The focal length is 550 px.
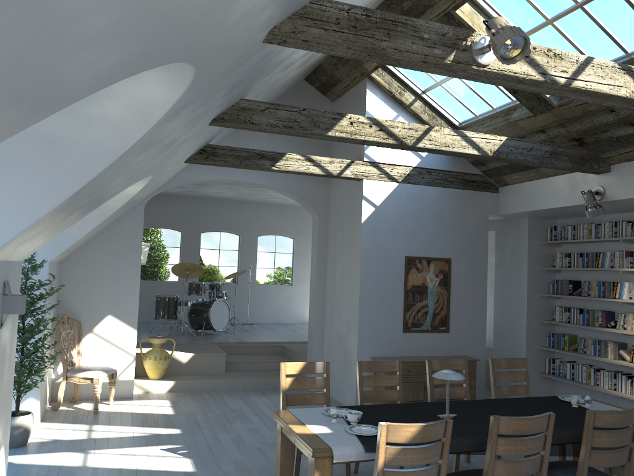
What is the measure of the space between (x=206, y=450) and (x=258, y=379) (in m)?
2.89

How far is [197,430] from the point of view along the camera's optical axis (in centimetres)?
614

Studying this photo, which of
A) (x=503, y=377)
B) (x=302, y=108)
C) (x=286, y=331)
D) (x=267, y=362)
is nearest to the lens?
(x=302, y=108)

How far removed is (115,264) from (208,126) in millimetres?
3272

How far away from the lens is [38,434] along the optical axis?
18.9 ft

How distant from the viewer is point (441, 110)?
303 inches

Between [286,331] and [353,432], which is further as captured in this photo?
[286,331]

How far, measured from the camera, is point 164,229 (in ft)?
42.1

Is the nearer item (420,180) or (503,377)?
(503,377)

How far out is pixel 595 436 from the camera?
356cm

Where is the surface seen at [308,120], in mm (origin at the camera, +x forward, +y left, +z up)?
(5073, 83, 1084)

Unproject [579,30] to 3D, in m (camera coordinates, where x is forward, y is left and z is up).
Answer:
(5.29, -2.53, 1.99)

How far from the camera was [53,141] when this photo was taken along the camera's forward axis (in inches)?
120

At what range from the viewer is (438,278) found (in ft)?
25.4

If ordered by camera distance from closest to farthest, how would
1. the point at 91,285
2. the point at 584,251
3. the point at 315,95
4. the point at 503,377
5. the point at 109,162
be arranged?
1. the point at 109,162
2. the point at 503,377
3. the point at 91,285
4. the point at 584,251
5. the point at 315,95

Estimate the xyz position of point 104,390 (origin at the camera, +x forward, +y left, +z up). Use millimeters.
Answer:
(7377, 2857, -2050)

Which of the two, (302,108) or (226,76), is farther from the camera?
(302,108)

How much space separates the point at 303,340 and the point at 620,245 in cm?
557

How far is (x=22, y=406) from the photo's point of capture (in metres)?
6.00

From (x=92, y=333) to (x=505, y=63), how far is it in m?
6.29

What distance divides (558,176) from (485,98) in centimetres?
139

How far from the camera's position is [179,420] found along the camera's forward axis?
256 inches

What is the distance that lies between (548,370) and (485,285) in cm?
168
